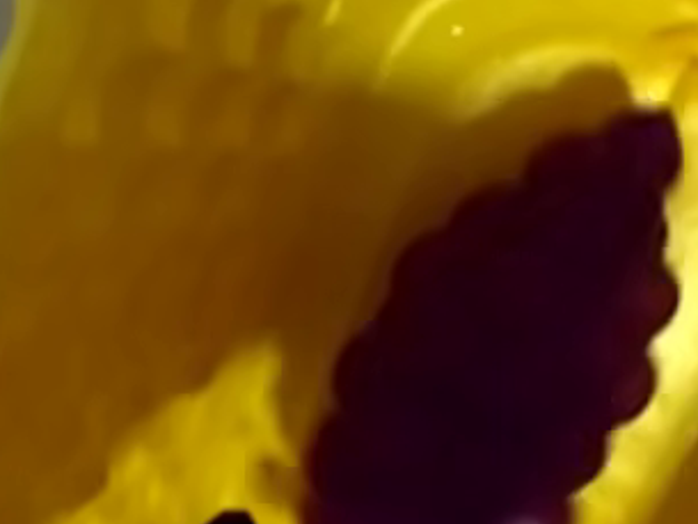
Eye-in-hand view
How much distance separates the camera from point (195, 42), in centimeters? 14.9 cm
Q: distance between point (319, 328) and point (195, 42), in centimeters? 8.6 cm
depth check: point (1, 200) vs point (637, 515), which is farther Point (637, 515)
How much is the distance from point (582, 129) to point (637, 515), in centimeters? 10.0 cm
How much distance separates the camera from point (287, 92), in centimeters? 18.2 cm
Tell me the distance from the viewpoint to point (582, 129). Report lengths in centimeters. 19.1 cm
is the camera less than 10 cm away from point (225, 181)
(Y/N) N
